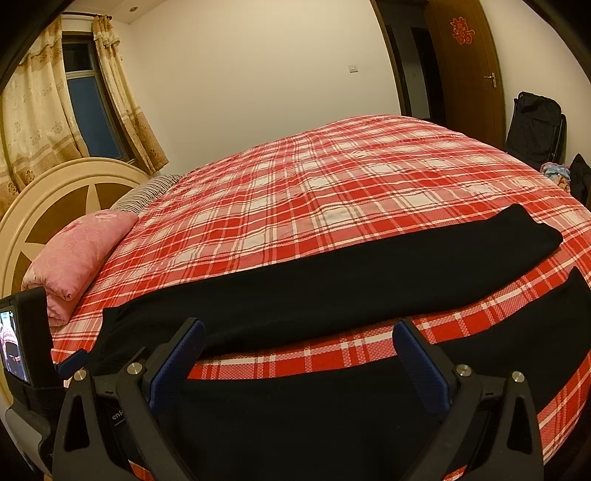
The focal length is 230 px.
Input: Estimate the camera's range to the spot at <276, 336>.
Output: About 9.6in from the camera.
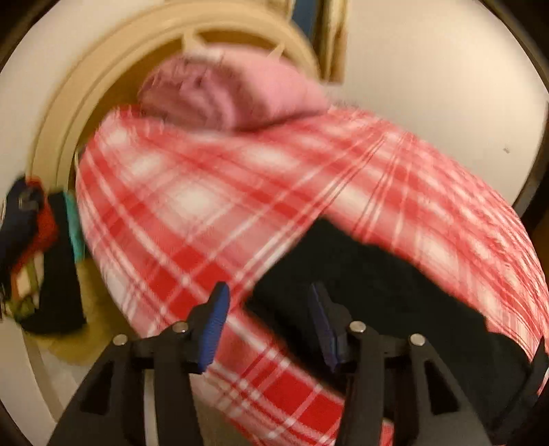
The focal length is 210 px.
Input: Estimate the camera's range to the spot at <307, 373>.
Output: About 5.6in from the camera.
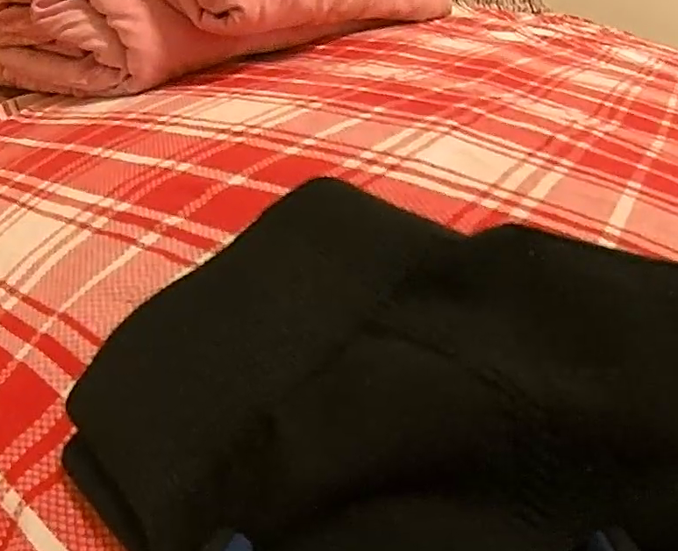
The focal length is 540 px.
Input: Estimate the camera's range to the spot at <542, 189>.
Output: About 9.7in from the camera.
